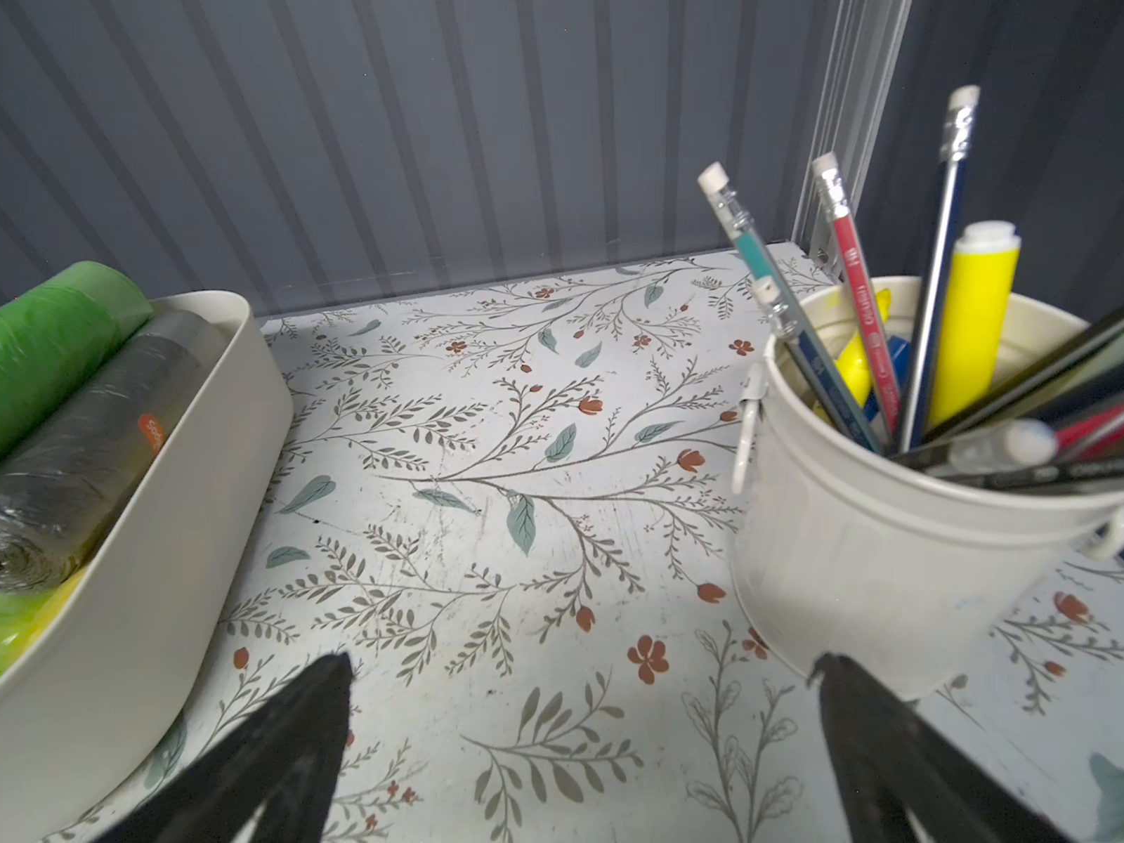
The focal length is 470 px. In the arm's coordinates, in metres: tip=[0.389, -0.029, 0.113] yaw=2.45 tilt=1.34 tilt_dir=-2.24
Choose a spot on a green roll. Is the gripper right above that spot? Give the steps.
Green roll: pixel (27, 381)
Where the gripper would land: (611, 821)
Gap right in the image ≈ -0.240 m
Gap up in the image ≈ 0.118 m
Image right, in the arm's axes = (cos(yaw), sin(yaw)) = (cos(2.45), sin(2.45)) = (-0.770, 0.638)
Image up, in the arm's axes = (-sin(yaw), cos(yaw)) = (-0.638, -0.770)
Move = gap right * image right + gap up * image up = -0.240 * (-0.770, 0.638) + 0.118 * (-0.638, -0.770) = (0.110, -0.244) m
New position = tip + move = (0.389, -0.029) + (0.110, -0.244) = (0.499, -0.273) m
Distance to move = sqrt(0.110^2 + (-0.244)^2) = 0.268 m
Lined up (within 0.02 m)? 0.268 >= 0.02, so no
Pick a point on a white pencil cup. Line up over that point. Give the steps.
White pencil cup: pixel (884, 560)
Where the gripper would land: (611, 821)
Gap right in the image ≈ 0.083 m
Gap up in the image ≈ 0.040 m
Image right, in the arm's axes = (cos(yaw), sin(yaw)) = (cos(2.45), sin(2.45)) = (-0.770, 0.638)
Image up, in the arm's axes = (-sin(yaw), cos(yaw)) = (-0.638, -0.770)
Move = gap right * image right + gap up * image up = 0.083 * (-0.770, 0.638) + 0.040 * (-0.638, -0.770) = (-0.089, 0.022) m
New position = tip + move = (0.389, -0.029) + (-0.089, 0.022) = (0.300, -0.007) m
Distance to move = sqrt((-0.089)^2 + 0.022^2) = 0.092 m
Lined up before the move (within 0.02 m)? 0.092 >= 0.02, so no
